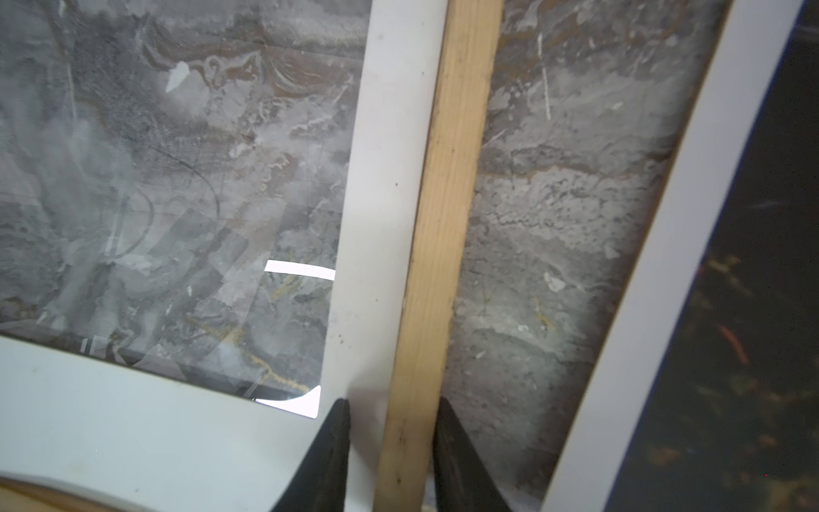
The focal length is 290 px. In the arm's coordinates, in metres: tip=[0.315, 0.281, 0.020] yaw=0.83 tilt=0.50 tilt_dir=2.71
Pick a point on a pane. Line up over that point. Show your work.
Pane: at (177, 111)
Going straight down, the gripper lands at: (386, 414)
Offset right in the picture ≈ -0.084 m
Offset up in the picture ≈ 0.102 m
Picture right, in the arm's axes = (cos(yaw), sin(yaw)) = (cos(0.83), sin(0.83)) = (0.675, 0.738)
Picture up, in the arm's axes = (-sin(yaw), cos(yaw)) = (-0.738, 0.675)
Move = offset right × picture right + offset up × picture up = -0.084 × (0.675, 0.738) + 0.102 × (-0.738, 0.675) = (-0.132, 0.007) m
New position = tip + move = (0.315, 0.281) + (-0.132, 0.007) = (0.183, 0.288) m
Distance to move = √((-0.132)² + 0.007²) = 0.132 m
Lined up to begin with (within 0.02 m)? 0.132 ≥ 0.02, so no
